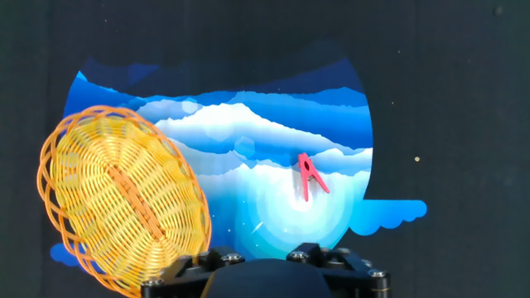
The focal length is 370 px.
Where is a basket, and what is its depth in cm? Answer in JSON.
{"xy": [126, 204], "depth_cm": 42.2}
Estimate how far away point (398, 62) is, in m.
0.461
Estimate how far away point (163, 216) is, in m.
0.420
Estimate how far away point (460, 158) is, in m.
0.458
